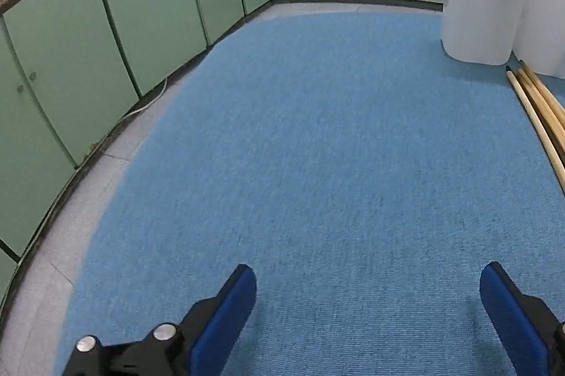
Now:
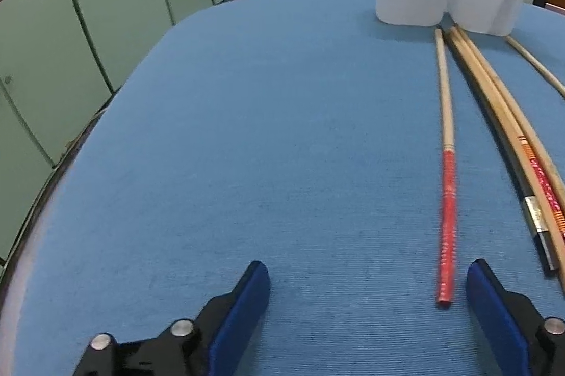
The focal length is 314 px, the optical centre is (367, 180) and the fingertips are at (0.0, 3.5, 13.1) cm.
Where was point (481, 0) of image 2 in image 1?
[549, 42]
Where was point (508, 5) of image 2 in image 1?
out of view
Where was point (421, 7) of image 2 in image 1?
[492, 45]
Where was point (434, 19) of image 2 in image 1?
[502, 58]
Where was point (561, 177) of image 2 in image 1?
out of view
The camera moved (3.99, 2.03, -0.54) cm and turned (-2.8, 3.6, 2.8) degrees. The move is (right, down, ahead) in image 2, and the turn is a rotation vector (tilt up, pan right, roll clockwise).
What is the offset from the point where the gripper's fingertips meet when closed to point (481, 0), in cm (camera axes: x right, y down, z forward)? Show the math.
Match in image 1: (549, 42)
Lens distortion: too large to triangulate
Depth by eye ≈ 24.0 cm
Right of the camera ≈ 10.4 cm
Down from the camera ≈ -16.5 cm
From the fingertips = (right, down, depth) - fingertips = (10.4, -16.5, 24.0) - (0.0, 3.5, 13.1) = (10.4, -20.0, 10.9) cm
Between the fingers? no
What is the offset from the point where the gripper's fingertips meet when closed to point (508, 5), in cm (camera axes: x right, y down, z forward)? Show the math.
Match in image 1: out of view, so can't triangulate
Depth by eye ≈ 23.9 cm
Right of the camera ≈ 13.1 cm
Down from the camera ≈ -16.3 cm
From the fingertips = (right, down, depth) - fingertips = (13.1, -16.3, 23.9) - (0.0, 3.5, 13.1) = (13.1, -19.8, 10.8) cm
Between the fingers? no
